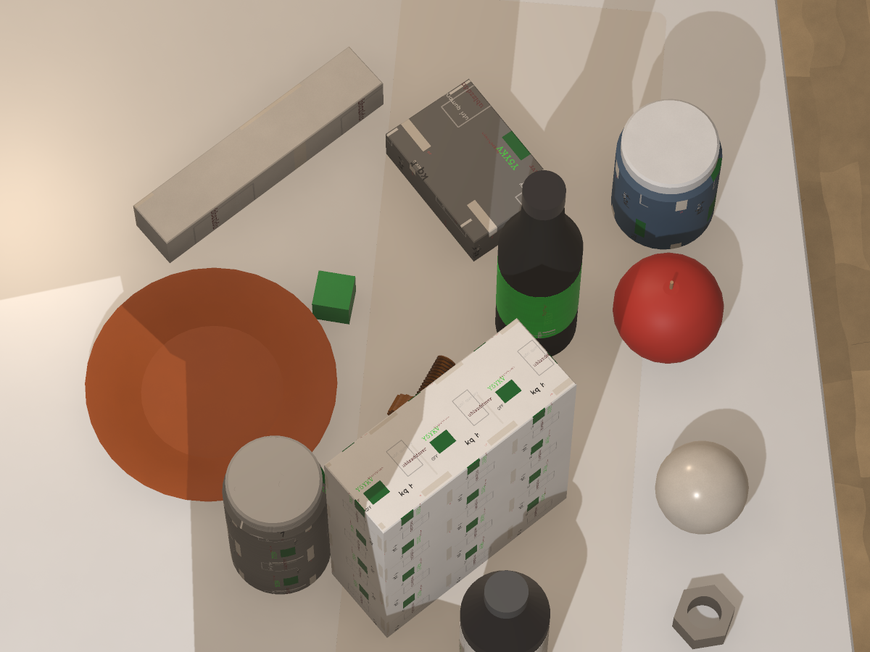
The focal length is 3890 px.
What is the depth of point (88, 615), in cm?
277.3
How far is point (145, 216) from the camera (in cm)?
285.3
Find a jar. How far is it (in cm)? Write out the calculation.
Pixel: (666, 174)
Opposite edges: (614, 166), (717, 181)
Size in the image = sqrt((717 - 614)^2 + (181 - 166)^2) = 104 px
Real size ≈ 7.5 cm
Distance = focal length * real size / size in the image = 3890 * 7.5 / 104 = 280.5 cm
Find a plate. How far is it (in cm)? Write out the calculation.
Pixel: (206, 377)
Opposite edges: (98, 439), (317, 320)
Size in the image = sqrt((317 - 98)^2 + (439 - 320)^2) = 249 px
Real size ≈ 18.2 cm
Distance = focal length * real size / size in the image = 3890 * 18.2 / 249 = 284.3 cm
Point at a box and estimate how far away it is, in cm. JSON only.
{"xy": [450, 477], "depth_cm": 257.7}
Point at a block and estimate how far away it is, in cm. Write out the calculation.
Pixel: (333, 297)
Opposite edges: (329, 321), (337, 273)
Size in the image = sqrt((337 - 329)^2 + (321 - 273)^2) = 49 px
Real size ≈ 3.6 cm
Distance = focal length * real size / size in the image = 3890 * 3.6 / 49 = 285.8 cm
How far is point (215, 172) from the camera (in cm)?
286.7
